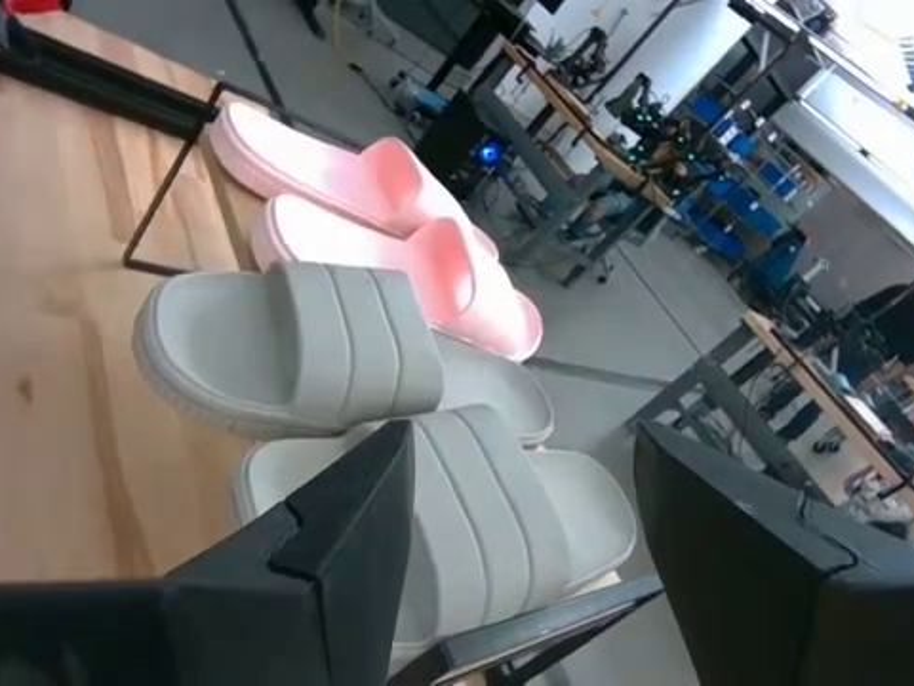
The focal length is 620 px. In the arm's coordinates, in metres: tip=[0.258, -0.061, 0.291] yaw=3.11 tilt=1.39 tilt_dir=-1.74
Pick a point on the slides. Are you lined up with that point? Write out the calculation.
Slides: pixel (303, 342)
Going straight down, the gripper lands: below the picture
Gap right in the picture ≈ -0.025 m
Gap up in the picture ≈ 0.145 m
Picture right, in the arm's axes = (cos(yaw), sin(yaw)) = (cos(3.11), sin(3.11)) = (-1.000, 0.032)
Picture up, in the arm's axes = (-sin(yaw), cos(yaw)) = (-0.032, -1.000)
Move = gap right × picture right + gap up × picture up = -0.025 × (-1.000, 0.032) + 0.145 × (-0.032, -1.000) = (0.020, -0.146) m
Goal = tip + move = (0.258, -0.061) + (0.020, -0.146) = (0.278, -0.207) m
Distance to move = √(0.020² + (-0.146)²) = 0.147 m
Lined up (within 0.02 m)? 0.147 ≥ 0.02, so no
